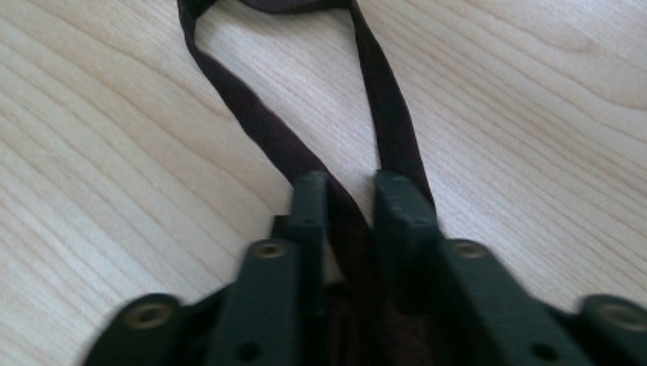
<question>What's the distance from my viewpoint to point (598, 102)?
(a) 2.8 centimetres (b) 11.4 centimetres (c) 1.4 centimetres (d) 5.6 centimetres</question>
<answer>b</answer>
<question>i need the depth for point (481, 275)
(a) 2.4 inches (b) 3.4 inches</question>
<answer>a</answer>
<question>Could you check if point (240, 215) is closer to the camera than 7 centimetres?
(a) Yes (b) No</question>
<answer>b</answer>
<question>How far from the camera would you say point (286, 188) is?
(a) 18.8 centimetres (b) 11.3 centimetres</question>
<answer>b</answer>
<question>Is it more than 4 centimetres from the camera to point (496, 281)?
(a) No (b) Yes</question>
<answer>b</answer>
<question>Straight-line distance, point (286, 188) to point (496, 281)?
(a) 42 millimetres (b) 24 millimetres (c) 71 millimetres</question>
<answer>c</answer>
